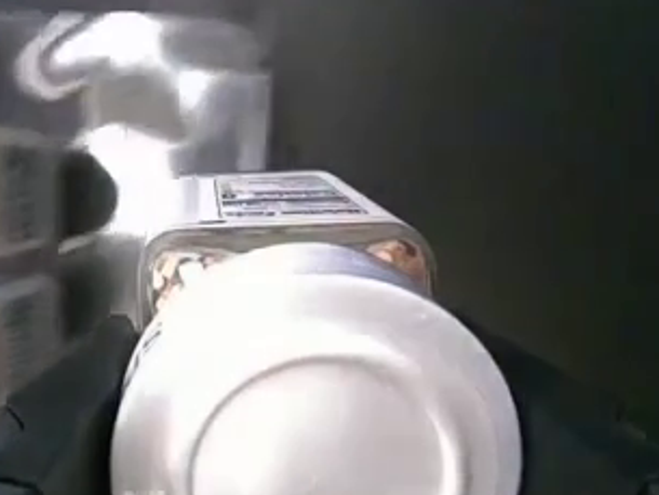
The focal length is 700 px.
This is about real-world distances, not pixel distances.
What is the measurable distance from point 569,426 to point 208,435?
3.6cm

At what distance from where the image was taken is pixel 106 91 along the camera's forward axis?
0.911 feet

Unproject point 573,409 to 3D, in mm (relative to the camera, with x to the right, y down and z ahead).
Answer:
(25, 17, 77)

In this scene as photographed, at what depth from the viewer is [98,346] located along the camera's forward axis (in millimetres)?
88

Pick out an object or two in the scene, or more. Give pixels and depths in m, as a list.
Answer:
- white-capped jar [316,450]: 0.076 m

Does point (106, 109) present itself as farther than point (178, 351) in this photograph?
Yes

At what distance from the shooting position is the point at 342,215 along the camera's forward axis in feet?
0.344

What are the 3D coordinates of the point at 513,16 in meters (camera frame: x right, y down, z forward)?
(0.071, -0.092, 0.290)

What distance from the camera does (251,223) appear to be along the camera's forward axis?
0.098m

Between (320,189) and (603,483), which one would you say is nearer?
(603,483)

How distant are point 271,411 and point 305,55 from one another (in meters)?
0.229

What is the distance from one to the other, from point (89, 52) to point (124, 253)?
0.085 metres

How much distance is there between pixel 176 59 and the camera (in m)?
0.279

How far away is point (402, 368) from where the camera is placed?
76 mm

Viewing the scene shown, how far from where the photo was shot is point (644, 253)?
11.85 inches

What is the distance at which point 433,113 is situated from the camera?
0.290 m

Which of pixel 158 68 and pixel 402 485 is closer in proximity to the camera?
pixel 402 485

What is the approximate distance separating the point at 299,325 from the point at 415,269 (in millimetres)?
29
